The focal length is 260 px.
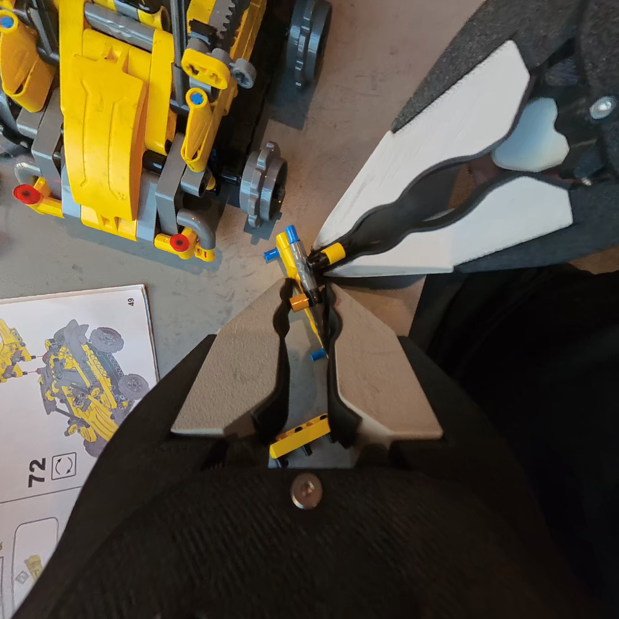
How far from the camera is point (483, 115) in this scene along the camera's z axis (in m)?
0.091

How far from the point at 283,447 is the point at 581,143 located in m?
0.183

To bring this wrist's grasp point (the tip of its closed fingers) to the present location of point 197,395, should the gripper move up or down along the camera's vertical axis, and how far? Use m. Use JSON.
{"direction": "down", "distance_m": 0.039}

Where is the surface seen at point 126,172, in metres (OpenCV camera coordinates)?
(-0.072, -0.054, 0.102)

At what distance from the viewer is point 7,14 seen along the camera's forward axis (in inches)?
3.44

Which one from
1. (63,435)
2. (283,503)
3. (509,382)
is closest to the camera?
(283,503)

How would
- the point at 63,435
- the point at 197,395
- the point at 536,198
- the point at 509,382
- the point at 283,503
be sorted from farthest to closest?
the point at 509,382 → the point at 63,435 → the point at 536,198 → the point at 197,395 → the point at 283,503

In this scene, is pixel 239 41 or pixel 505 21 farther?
pixel 239 41

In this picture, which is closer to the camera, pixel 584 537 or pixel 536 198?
pixel 536 198

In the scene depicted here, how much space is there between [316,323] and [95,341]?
11.9 centimetres

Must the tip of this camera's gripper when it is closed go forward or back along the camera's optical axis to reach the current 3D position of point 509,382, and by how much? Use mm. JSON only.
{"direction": "forward", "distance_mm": 39}

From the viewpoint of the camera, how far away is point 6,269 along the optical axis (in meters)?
0.136

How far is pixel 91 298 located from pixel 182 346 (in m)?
0.053

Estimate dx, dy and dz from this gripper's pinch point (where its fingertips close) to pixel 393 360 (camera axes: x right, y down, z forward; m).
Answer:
(0.028, 0.032, -0.068)

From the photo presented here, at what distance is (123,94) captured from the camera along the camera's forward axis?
0.095m

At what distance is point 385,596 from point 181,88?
0.492ft

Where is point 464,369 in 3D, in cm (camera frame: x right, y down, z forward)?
(13.0, 5.1, 21.8)

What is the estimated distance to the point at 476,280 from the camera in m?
0.258

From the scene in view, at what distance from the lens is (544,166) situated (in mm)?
105

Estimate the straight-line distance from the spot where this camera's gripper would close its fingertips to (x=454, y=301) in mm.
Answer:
174

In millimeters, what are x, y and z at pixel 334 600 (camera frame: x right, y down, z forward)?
(4, 43, 38)

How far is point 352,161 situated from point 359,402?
14.5 cm

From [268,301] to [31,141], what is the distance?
0.463 ft

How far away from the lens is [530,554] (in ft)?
0.148

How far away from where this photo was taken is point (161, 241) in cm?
12.0

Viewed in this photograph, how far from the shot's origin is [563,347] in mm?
182

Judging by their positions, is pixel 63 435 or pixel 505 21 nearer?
pixel 505 21
